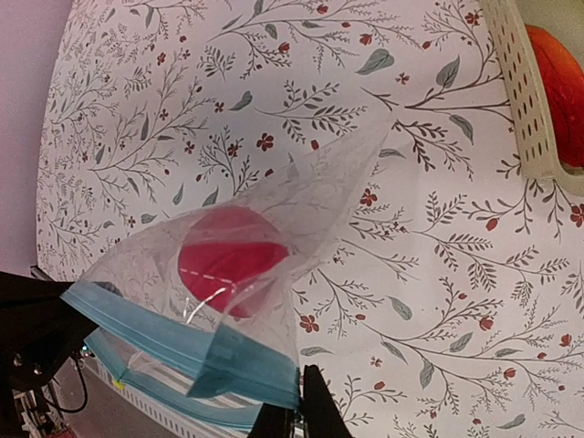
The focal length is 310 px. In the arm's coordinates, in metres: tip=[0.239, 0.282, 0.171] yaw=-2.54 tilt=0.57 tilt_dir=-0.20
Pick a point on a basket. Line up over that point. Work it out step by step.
Basket: pixel (530, 98)
Spot straight below the gripper: (379, 273)
Offset right in the image ≈ 0.110 m
Offset up in the image ≈ 0.120 m
Image right, in the arm's axes = (cos(yaw), sin(yaw)) = (cos(-2.54), sin(-2.54)) = (-0.824, -0.566)
Image up, in the arm's axes = (-sin(yaw), cos(yaw)) = (0.566, -0.824)
Move = offset right × image right + offset up × image up = 0.110 × (-0.824, -0.566) + 0.120 × (0.566, -0.824) = (-0.023, -0.161) m
New position = tip + move = (0.239, 0.282) + (-0.023, -0.161) = (0.216, 0.121) m
Distance to move = √((-0.023)² + (-0.161)²) = 0.163 m
Lined up to begin with (within 0.02 m)? 0.163 ≥ 0.02, so no
